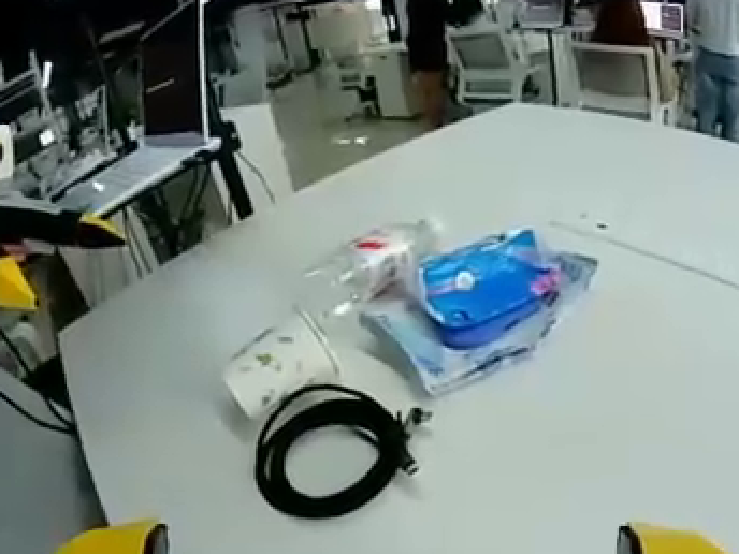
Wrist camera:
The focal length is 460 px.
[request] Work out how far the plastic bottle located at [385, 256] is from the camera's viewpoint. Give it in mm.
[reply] 448 millimeters
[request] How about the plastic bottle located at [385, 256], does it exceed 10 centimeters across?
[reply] no
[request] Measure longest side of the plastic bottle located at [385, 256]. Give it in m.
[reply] 0.169 meters
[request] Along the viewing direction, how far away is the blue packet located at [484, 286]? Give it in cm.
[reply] 41.5 centimeters
